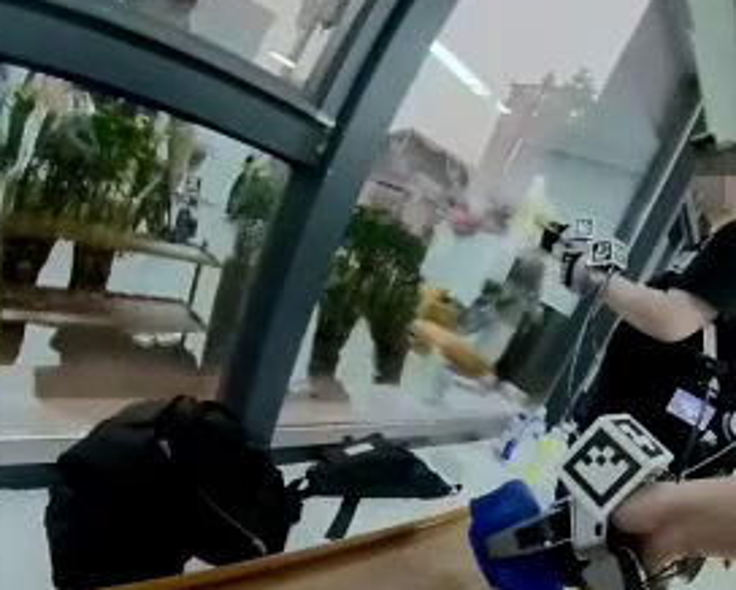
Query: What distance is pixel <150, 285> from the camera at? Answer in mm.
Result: 718 mm
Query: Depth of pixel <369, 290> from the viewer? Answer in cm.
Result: 101.9 cm
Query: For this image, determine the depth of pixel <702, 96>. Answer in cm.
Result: 133.0 cm
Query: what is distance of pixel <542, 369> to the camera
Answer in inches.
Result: 72.9 in
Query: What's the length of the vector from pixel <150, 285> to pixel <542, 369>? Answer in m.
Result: 1.705 m
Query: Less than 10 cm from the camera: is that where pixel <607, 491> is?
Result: Nope
